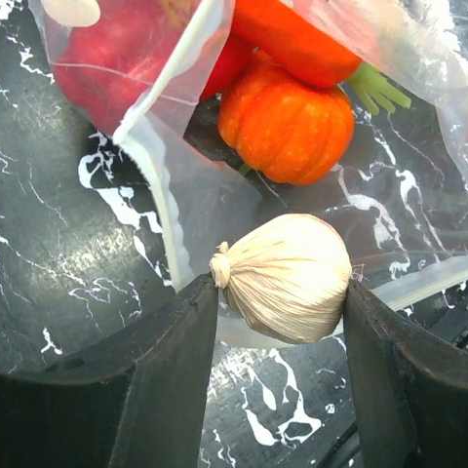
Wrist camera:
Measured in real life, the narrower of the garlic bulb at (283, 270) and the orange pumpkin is the garlic bulb.
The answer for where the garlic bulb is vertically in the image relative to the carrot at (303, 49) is down.
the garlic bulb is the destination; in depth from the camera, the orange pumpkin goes closer
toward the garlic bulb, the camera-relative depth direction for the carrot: closer
